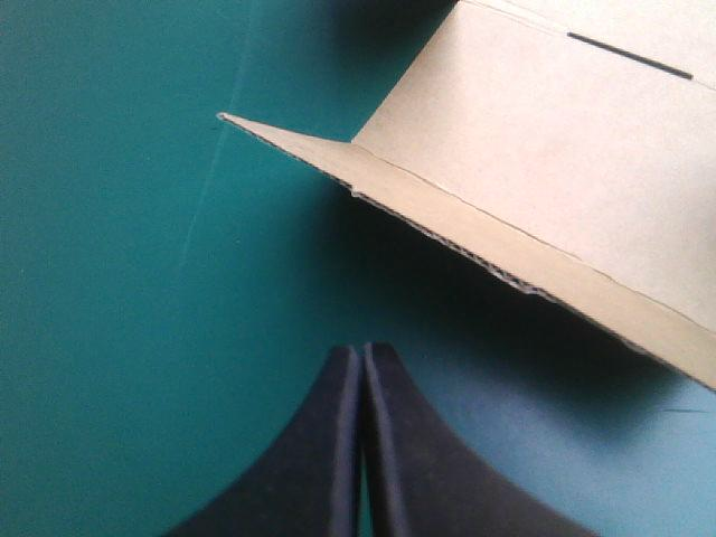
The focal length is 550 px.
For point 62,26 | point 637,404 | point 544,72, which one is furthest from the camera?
point 62,26

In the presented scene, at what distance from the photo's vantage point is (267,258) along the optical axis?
257 mm

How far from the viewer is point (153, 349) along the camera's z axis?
252 millimetres

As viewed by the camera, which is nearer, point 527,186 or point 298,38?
point 527,186

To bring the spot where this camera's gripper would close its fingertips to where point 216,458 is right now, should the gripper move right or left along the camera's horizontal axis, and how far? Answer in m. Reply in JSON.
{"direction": "left", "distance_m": 0.057}

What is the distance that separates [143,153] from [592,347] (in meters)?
0.237

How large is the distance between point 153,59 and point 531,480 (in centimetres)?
29.0

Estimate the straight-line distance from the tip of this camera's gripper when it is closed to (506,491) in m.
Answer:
0.056

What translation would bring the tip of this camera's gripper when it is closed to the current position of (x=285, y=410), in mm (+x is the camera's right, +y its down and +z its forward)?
(-29, 38, 107)

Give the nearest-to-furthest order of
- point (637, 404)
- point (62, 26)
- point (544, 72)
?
point (637, 404) → point (544, 72) → point (62, 26)

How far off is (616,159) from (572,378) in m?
0.096

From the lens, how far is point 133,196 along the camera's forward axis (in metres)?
0.288

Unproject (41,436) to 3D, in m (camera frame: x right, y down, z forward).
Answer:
(-0.137, 0.087, 0.247)

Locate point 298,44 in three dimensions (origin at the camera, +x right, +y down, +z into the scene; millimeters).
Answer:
(-30, -108, 304)

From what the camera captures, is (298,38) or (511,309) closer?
(511,309)

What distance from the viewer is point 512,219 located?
0.236m

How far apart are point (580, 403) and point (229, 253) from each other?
0.532 ft

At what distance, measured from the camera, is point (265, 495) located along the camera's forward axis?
6.6 centimetres

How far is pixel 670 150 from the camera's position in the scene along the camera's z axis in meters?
0.233

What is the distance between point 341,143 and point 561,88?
0.339 feet

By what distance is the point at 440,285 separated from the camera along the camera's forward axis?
0.233 metres

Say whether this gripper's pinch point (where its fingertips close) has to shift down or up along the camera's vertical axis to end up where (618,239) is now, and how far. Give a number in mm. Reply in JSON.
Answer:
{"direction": "up", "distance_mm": 32}

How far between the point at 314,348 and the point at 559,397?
9.8 centimetres

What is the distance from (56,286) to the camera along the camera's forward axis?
27.7 centimetres

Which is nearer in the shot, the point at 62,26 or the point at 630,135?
the point at 630,135

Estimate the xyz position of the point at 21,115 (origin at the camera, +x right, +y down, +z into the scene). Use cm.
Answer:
(-19.6, -7.4, 33.0)

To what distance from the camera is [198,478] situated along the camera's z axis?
0.225 meters
